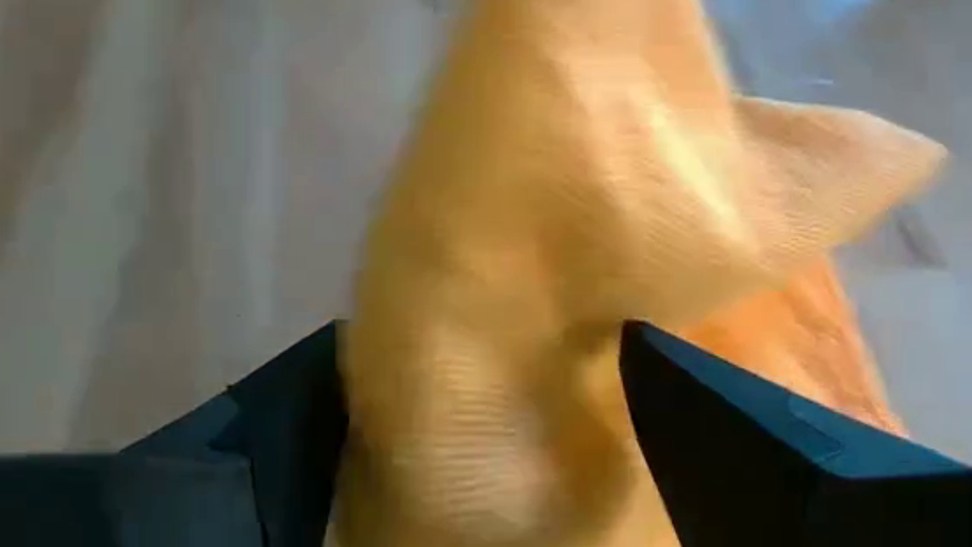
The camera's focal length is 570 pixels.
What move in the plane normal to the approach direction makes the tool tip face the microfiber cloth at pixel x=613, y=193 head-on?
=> right: 22 mm and up: 27 mm
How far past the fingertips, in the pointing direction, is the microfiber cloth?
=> approximately 13 mm
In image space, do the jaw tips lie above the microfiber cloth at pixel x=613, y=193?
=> no
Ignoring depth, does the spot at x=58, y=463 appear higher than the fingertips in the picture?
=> no
